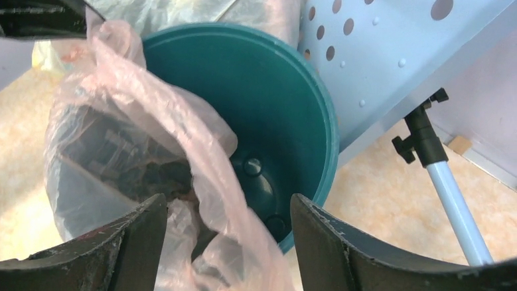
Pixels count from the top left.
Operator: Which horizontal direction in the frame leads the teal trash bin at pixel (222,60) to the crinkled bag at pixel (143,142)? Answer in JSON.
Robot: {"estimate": "left"}
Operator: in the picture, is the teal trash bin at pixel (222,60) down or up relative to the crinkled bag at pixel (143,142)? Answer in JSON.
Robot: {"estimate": "up"}
